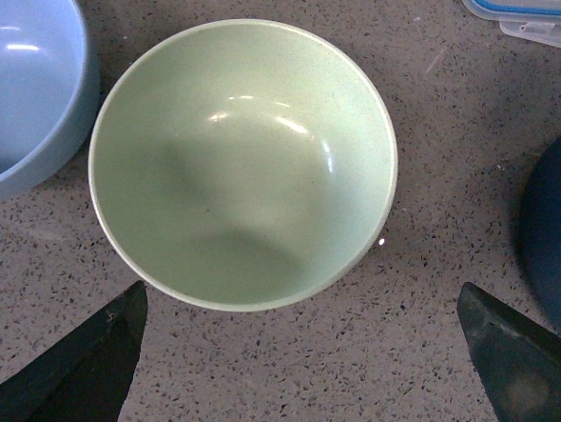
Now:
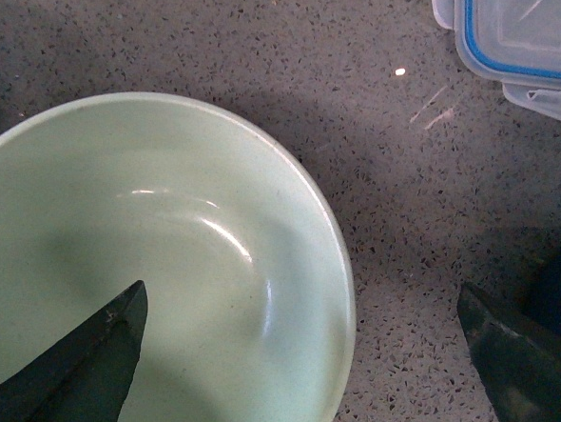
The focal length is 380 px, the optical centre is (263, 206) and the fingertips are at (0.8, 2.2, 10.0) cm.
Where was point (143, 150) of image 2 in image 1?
[233, 65]
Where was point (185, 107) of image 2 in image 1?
[266, 26]
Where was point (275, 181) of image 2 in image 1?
[335, 81]
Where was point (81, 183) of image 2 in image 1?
[188, 96]
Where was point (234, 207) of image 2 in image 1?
[302, 106]
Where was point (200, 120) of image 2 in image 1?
[276, 36]
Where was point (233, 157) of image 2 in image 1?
[302, 65]
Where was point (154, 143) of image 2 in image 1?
[241, 59]
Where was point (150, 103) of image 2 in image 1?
[240, 26]
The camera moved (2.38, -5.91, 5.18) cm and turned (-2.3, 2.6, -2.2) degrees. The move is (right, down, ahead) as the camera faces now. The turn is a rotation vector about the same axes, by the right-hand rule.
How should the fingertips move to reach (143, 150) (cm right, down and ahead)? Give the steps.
In image 1: (233, 65)
Lens distortion: small
Corrected for the turn = (233, 65) rotated by (2.3, -2.6, 2.2) degrees = (221, 45)
Disparity in y = 45 - 150 = -105 px
Pixels from centre = 45 - 206 = -161 px
Depth = (focal length * move down - pixels from centre * move ahead) / disparity = (380 * (-5.91) - (-161) * 5.18) / (-105) = (-2245.8 - (-833.98)) / (-105) = -1411.82 / (-105) = 13.4 cm
Right of the camera = (x - centre x) * depth / focal length = (143 - 263) * 13.4 / 380 = -4.2 cm
Down from the camera = (y - centre y) * depth / focal length = (150 - 206) * 13.4 / 380 = -2.0 cm
Offset = (right, down, depth) - fingertips = (-4.2, -2.0, 13.4) - (0.8, 2.2, 10.0) = (-5.0, -4.2, 3.4) cm
Is that point where the fingertips would close? no
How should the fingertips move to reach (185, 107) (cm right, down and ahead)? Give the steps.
In image 1: (266, 26)
Lens distortion: small
Corrected for the turn = (266, 26) rotated by (2.3, -2.6, 2.2) degrees = (256, 7)
Disparity in y = 7 - 107 = -100 px
Pixels from centre = 7 - 206 = -199 px
Depth = (focal length * move down - pixels from centre * move ahead) / disparity = (380 * (-5.91) - (-199) * 5.18) / (-100) = (-2245.8 - (-1030.82)) / (-100) = -1214.98 / (-100) = 12.1 cm
Right of the camera = (x - centre x) * depth / focal length = (185 - 263) * 12.1 / 380 = -2.5 cm
Down from the camera = (y - centre y) * depth / focal length = (107 - 206) * 12.1 / 380 = -3.2 cm
Offset = (right, down, depth) - fingertips = (-2.5, -3.2, 12.1) - (0.8, 2.2, 10.0) = (-3.3, -5.4, 2.1) cm
Is that point where the fingertips would close? no
